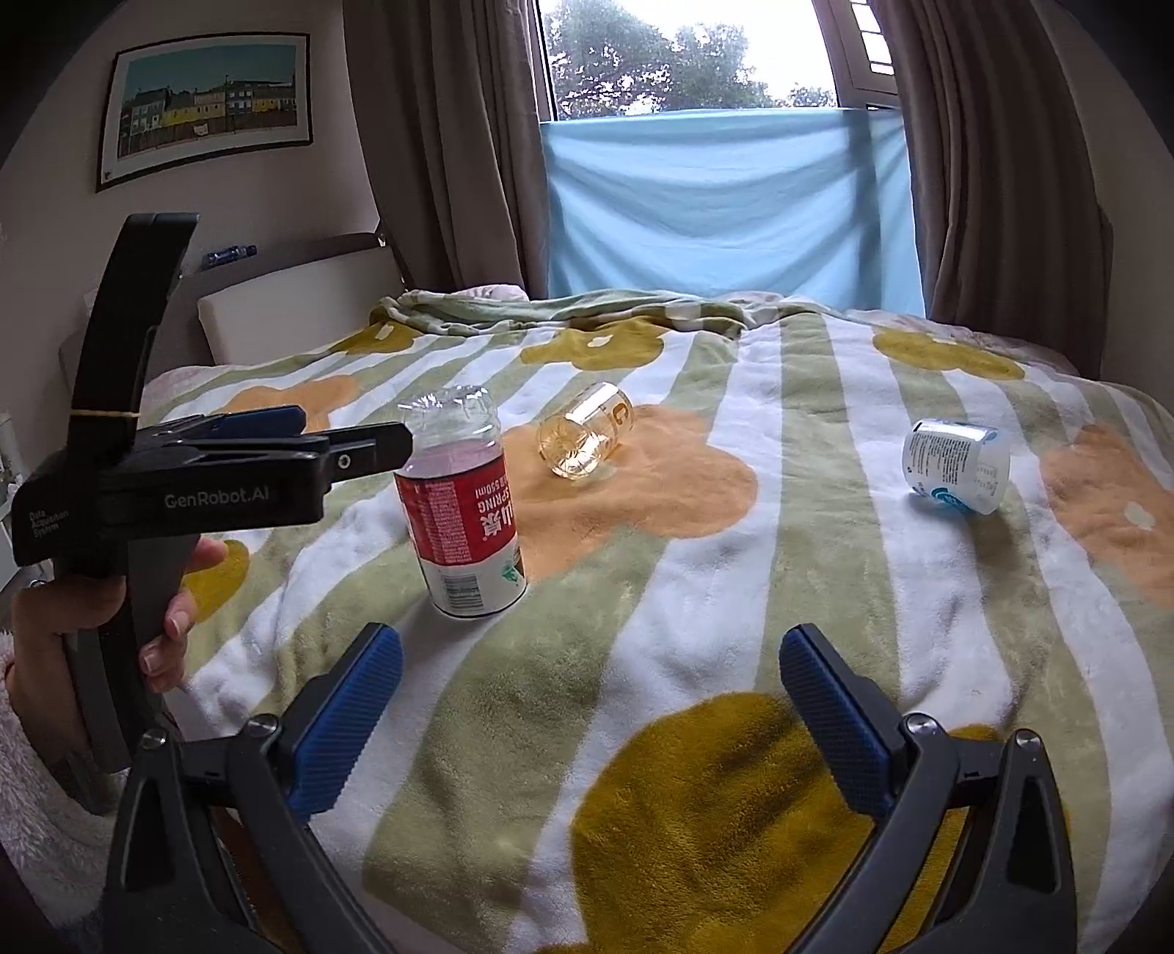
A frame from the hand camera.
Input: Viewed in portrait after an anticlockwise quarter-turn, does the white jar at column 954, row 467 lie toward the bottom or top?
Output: top
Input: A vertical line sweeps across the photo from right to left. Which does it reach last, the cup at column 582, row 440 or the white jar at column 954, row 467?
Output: the cup
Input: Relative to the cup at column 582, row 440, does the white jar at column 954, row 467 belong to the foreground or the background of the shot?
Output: the foreground
